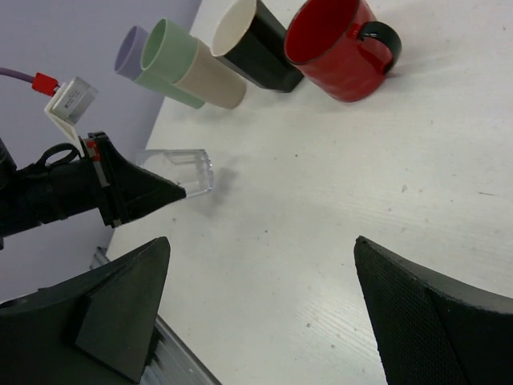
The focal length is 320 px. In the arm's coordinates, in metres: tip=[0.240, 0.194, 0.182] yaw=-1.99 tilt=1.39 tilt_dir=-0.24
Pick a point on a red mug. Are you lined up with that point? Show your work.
Red mug: at (345, 50)
Going straight down, the gripper lands at: (404, 282)
Gap right in the image ~ 0.015 m (as if seen from straight overhead; perspective puts the point's pixel left of the landing spot)
Gap up in the image ~ 0.196 m
Image right, in the arm's axes = (cos(yaw), sin(yaw)) = (cos(-1.99), sin(-1.99)) = (-0.407, -0.913)
Image up, in the arm's axes = (-sin(yaw), cos(yaw)) = (0.913, -0.407)
Move = gap right * image right + gap up * image up = 0.015 * (-0.407, -0.913) + 0.196 * (0.913, -0.407) = (0.173, -0.093) m
New position = tip + move = (0.240, 0.194) + (0.173, -0.093) = (0.413, 0.101) m
Distance to move = sqrt(0.173**2 + (-0.093)**2) = 0.196 m
Lined up (within 0.02 m)? 0.196 >= 0.02, so no
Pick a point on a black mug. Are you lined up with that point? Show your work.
Black mug: at (250, 35)
Going straight down, the gripper lands at: (404, 282)
Gap right in the image ~ -0.076 m
Gap up in the image ~ 0.265 m
Image right, in the arm's axes = (cos(yaw), sin(yaw)) = (cos(-1.99), sin(-1.99)) = (-0.407, -0.913)
Image up, in the arm's axes = (-sin(yaw), cos(yaw)) = (0.913, -0.407)
Move = gap right * image right + gap up * image up = -0.076 * (-0.407, -0.913) + 0.265 * (0.913, -0.407) = (0.273, -0.038) m
New position = tip + move = (0.240, 0.194) + (0.273, -0.038) = (0.513, 0.156) m
Distance to move = sqrt(0.273**2 + (-0.038)**2) = 0.276 m
Lined up (within 0.02 m)? 0.276 >= 0.02, so no
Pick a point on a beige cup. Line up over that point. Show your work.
Beige cup: at (209, 80)
Going straight down, the gripper lands at: (404, 282)
Gap right in the image ~ -0.199 m
Gap up in the image ~ 0.309 m
Image right, in the arm's axes = (cos(yaw), sin(yaw)) = (cos(-1.99), sin(-1.99)) = (-0.407, -0.913)
Image up, in the arm's axes = (-sin(yaw), cos(yaw)) = (0.913, -0.407)
Move = gap right * image right + gap up * image up = -0.199 * (-0.407, -0.913) + 0.309 * (0.913, -0.407) = (0.363, 0.056) m
New position = tip + move = (0.240, 0.194) + (0.363, 0.056) = (0.603, 0.250) m
Distance to move = sqrt(0.363**2 + 0.056**2) = 0.367 m
Lined up before moving (within 0.02 m)? 0.367 >= 0.02, so no
